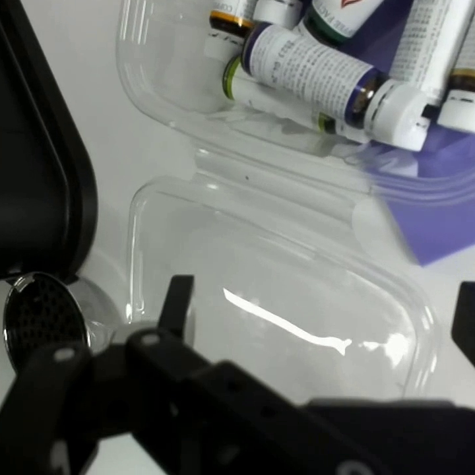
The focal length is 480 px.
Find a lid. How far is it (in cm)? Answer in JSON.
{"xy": [323, 325], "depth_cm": 25.5}
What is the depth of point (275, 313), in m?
0.270
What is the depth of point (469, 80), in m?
0.184
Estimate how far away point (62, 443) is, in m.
0.084
